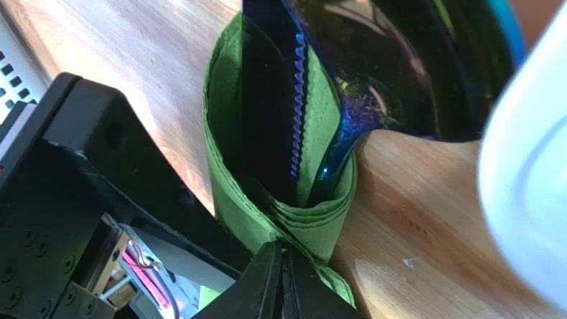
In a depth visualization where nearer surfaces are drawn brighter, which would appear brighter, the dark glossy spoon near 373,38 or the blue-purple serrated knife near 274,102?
The dark glossy spoon

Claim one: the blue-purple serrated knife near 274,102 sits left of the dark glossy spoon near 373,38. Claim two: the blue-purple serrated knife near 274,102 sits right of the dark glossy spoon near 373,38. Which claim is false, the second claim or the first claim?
The second claim

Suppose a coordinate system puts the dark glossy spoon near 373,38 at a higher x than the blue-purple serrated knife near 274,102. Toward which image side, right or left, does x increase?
Right

